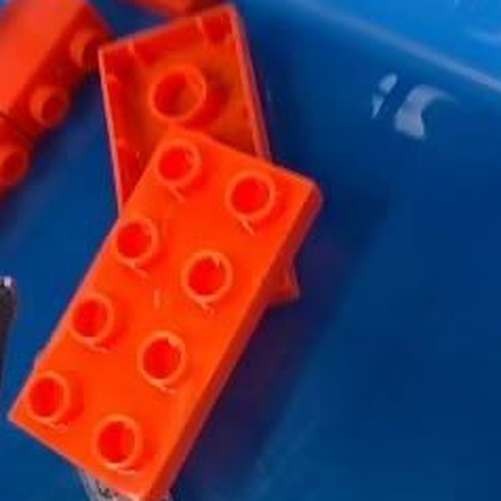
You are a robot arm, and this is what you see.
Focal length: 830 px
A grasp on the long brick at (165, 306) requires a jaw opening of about 3 centimetres.
